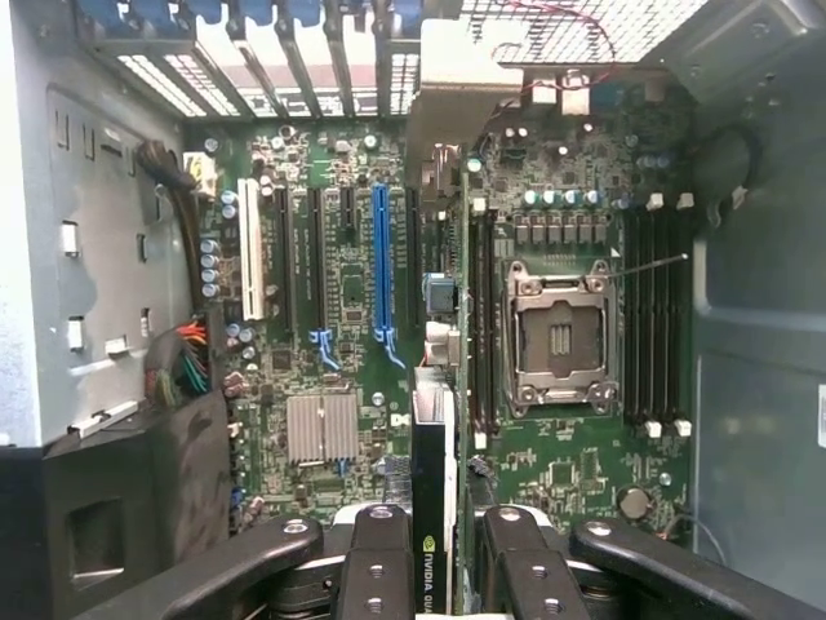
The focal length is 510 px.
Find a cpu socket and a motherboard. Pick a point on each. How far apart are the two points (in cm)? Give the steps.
Cpu socket: pixel (560, 317), depth ≈ 33.4 cm
Motherboard: pixel (340, 280), depth ≈ 32.8 cm
Difference across the image ≈ 14.6 cm
Depth difference = 33.4 − 32.8 = 0.6 cm
Straight-line distance = √(difference across the image² + depth difference²) = √(14.6² + 0.6²) = 14.6 cm
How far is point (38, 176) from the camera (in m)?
0.184
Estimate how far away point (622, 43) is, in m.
0.264
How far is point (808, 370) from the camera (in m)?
0.249
